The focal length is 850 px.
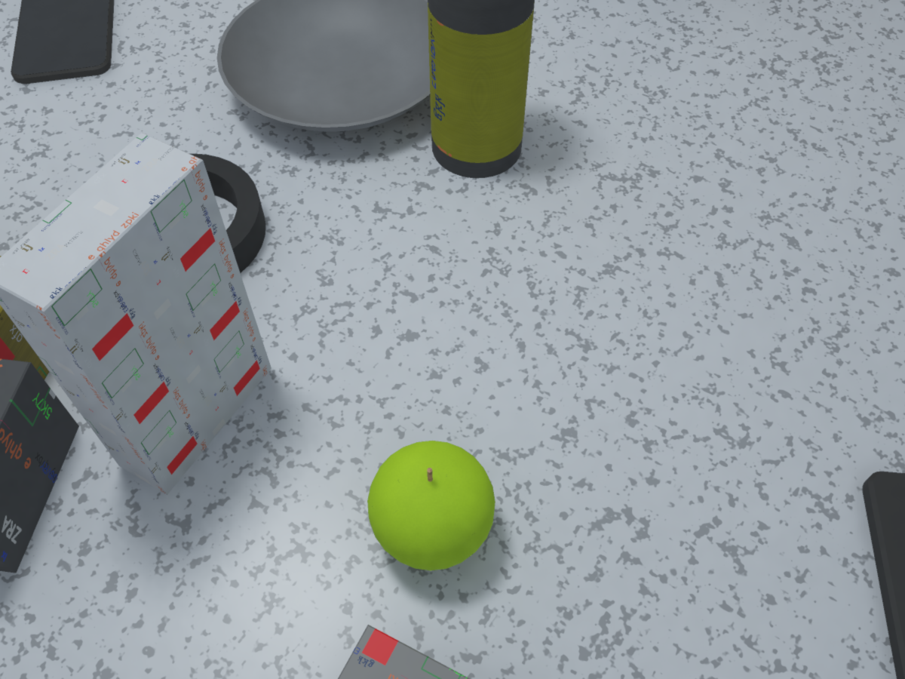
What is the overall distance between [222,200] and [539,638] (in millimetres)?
360

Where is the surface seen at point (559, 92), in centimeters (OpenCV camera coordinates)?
(8.3, -19.0, 65.6)

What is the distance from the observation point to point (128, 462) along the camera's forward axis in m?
0.46

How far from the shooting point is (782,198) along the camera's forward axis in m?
0.59

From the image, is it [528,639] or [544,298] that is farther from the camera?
[544,298]

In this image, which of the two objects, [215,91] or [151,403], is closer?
[151,403]

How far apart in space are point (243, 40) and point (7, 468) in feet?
1.25

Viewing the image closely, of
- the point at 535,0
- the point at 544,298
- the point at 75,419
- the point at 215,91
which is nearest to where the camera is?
the point at 75,419

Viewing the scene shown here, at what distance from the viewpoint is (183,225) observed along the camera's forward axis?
38.1 cm

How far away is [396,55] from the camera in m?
0.67

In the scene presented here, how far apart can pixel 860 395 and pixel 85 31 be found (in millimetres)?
633

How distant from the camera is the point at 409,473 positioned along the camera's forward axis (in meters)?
0.41

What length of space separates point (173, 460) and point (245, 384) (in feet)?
0.20

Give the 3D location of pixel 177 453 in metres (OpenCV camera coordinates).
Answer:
(-0.148, 0.061, 0.459)

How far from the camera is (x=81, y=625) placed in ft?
1.41

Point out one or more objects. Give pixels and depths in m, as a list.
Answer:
- bowl (328, 61): 0.671 m

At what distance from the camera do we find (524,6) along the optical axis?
50.4 cm

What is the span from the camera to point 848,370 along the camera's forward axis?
1.685 feet
